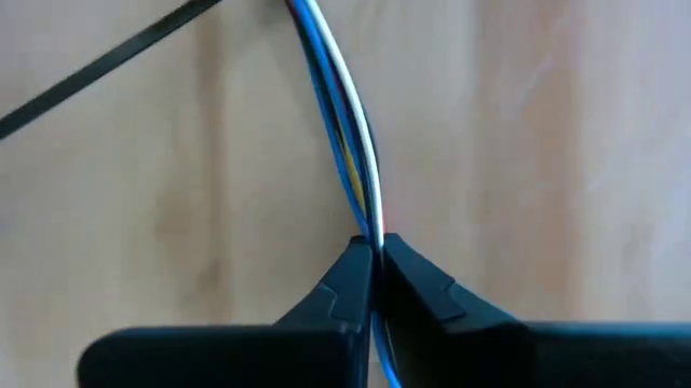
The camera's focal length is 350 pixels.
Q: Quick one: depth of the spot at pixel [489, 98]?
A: Estimated at 10.0 cm.
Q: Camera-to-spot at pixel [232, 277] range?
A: It's 11.8 cm away.
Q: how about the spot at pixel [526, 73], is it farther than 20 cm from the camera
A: No.
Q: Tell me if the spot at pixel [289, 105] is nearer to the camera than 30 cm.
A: Yes.
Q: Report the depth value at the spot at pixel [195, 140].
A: It's 11.6 cm away.
